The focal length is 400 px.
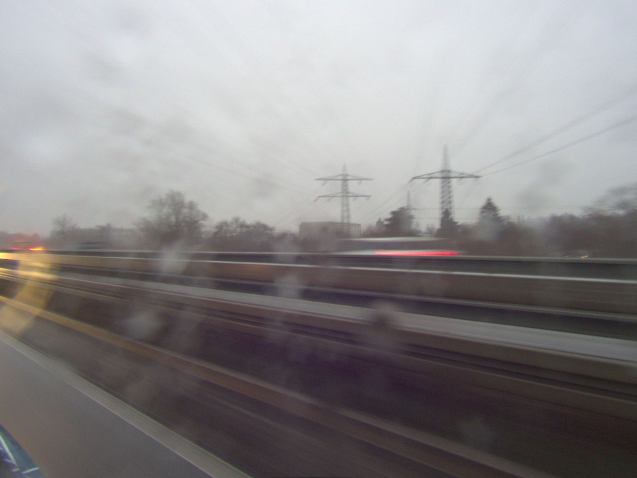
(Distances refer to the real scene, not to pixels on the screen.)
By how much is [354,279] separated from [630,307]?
6.23 ft

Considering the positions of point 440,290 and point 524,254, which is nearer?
point 440,290

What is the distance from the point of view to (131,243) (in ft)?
149

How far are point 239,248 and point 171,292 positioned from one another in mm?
21719

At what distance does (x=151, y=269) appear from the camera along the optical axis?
5830mm

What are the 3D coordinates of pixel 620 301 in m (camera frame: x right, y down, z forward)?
(1.74, 0.35, 2.31)

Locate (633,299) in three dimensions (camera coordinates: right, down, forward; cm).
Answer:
(177, 33, 226)

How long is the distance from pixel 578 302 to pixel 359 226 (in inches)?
106

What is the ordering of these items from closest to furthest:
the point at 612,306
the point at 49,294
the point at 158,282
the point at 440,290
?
the point at 612,306
the point at 440,290
the point at 158,282
the point at 49,294

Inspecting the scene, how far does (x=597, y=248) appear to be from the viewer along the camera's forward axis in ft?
11.1

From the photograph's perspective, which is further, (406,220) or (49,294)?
(49,294)

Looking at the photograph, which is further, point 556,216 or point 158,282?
point 158,282

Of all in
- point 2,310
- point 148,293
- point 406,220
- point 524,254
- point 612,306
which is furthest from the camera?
point 148,293

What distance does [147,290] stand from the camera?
11.6 metres

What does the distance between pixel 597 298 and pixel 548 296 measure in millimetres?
256

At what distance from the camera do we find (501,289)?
2700mm

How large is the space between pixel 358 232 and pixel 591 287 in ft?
9.07

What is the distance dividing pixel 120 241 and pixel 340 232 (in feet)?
160

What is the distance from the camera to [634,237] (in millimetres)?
3310

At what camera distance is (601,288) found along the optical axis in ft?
7.76

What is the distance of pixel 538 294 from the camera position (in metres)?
2.58

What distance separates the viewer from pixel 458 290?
290cm

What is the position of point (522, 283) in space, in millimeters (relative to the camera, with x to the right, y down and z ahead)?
(1342, 287, 2636)
